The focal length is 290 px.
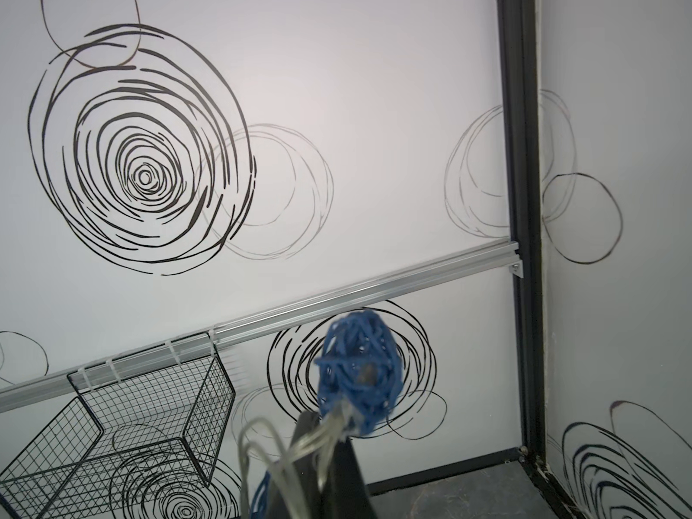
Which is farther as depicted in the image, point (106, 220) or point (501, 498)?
point (501, 498)

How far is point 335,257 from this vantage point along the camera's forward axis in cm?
48.2

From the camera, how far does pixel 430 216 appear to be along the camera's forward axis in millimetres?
480

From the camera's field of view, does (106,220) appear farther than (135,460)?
No

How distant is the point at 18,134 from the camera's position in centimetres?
36.5

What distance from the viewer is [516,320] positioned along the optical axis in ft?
1.813

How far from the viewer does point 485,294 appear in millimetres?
536

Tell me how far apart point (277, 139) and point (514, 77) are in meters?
0.333

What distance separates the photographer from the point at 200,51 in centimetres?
36.6

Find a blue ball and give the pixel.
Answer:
[359, 373]

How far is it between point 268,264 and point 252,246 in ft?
0.124

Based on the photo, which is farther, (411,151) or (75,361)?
(75,361)

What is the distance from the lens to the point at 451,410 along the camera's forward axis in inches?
24.10

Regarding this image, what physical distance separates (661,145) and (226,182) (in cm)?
48.7

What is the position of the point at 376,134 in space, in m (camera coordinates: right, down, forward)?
(0.042, -0.170, 0.429)

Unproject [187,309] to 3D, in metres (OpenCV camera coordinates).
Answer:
(-0.279, 0.081, 0.481)

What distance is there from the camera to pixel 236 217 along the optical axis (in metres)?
0.441

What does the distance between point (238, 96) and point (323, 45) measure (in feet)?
0.429
